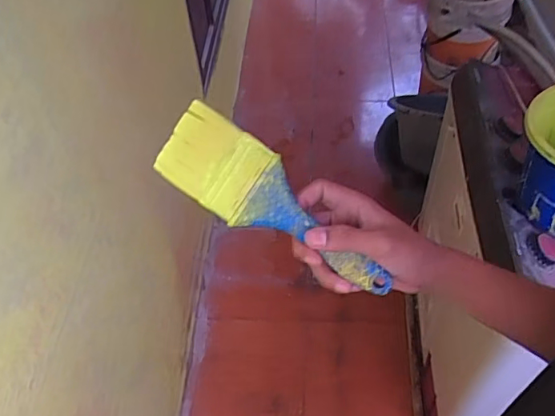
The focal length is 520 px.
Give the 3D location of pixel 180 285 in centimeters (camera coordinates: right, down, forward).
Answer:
(-31.7, 25.3, 171.6)

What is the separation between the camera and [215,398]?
1725 millimetres

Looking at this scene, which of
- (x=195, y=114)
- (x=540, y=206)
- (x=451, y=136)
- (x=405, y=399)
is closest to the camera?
(x=195, y=114)

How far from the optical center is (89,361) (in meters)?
1.049

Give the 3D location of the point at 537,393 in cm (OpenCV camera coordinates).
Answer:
(19.9, 14.2, 39.8)

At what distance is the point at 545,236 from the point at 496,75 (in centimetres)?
48.4

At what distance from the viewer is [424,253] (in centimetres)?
43.2

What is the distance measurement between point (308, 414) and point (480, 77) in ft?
3.726

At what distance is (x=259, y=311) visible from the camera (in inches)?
74.30

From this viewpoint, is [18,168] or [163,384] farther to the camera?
[163,384]

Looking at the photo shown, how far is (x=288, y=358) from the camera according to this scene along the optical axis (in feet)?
5.893

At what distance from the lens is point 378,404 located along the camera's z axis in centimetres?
165.7

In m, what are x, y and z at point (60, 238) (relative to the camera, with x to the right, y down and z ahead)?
(-0.394, 0.056, 0.952)

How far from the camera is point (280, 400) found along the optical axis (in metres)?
1.695

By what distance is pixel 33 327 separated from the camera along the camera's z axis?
0.811 m

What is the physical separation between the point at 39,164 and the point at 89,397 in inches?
19.65

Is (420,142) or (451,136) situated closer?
(451,136)

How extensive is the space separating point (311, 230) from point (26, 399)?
595 mm

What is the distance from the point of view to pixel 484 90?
1.203 metres

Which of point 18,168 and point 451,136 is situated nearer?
point 18,168

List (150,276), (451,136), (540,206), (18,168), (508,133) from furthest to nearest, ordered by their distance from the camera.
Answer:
1. (150,276)
2. (451,136)
3. (508,133)
4. (540,206)
5. (18,168)

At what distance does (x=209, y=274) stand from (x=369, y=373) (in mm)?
669

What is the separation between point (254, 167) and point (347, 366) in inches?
57.06
